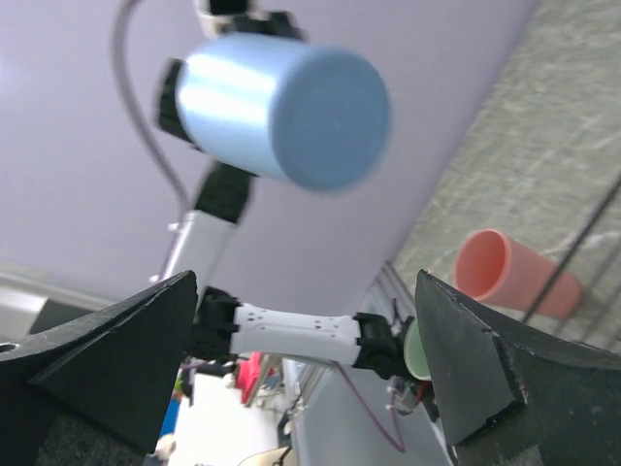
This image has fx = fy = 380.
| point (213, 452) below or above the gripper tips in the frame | below |
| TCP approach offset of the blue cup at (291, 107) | 2.3 inches |
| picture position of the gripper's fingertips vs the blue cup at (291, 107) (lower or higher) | lower |
